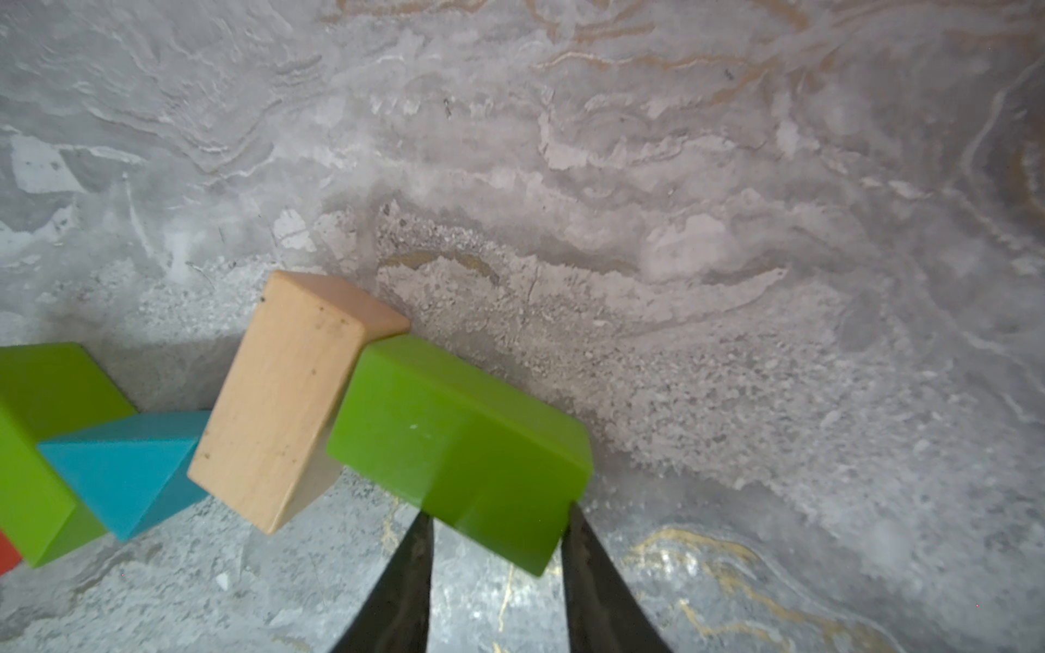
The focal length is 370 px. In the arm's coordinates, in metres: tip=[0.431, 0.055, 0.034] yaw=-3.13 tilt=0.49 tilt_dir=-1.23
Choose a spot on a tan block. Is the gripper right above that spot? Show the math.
Tan block: at (283, 396)
Where the gripper would land: (503, 530)
Error right in the image ≈ -0.055 m
Error up in the image ≈ 0.033 m
Image right, in the arm's axes = (cos(yaw), sin(yaw)) = (cos(-3.13), sin(-3.13)) = (-1.000, -0.012)
Image up, in the arm's axes = (-sin(yaw), cos(yaw)) = (0.012, -1.000)
Move = error right × image right + error up × image up = -0.055 × (-1.000, -0.012) + 0.033 × (0.012, -1.000) = (0.055, -0.032) m
New position = tip + move = (0.431, 0.055) + (0.055, -0.032) = (0.486, 0.023) m
Distance to move = √(0.055² + (-0.032)²) = 0.064 m
Lined up (within 0.02 m)? 0.064 ≥ 0.02, so no
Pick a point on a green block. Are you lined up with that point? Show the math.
Green block: at (452, 430)
Where the gripper would land: (503, 530)
Error right in the image ≈ -0.010 m
Error up in the image ≈ 0.027 m
Image right, in the arm's axes = (cos(yaw), sin(yaw)) = (cos(-3.13), sin(-3.13)) = (-1.000, -0.012)
Image up, in the arm's axes = (-sin(yaw), cos(yaw)) = (0.012, -1.000)
Move = error right × image right + error up × image up = -0.010 × (-1.000, -0.012) + 0.027 × (0.012, -1.000) = (0.010, -0.027) m
New position = tip + move = (0.431, 0.055) + (0.010, -0.027) = (0.441, 0.028) m
Distance to move = √(0.010² + (-0.027)²) = 0.029 m
Lined up (within 0.02 m)? 0.029 ≥ 0.02, so no
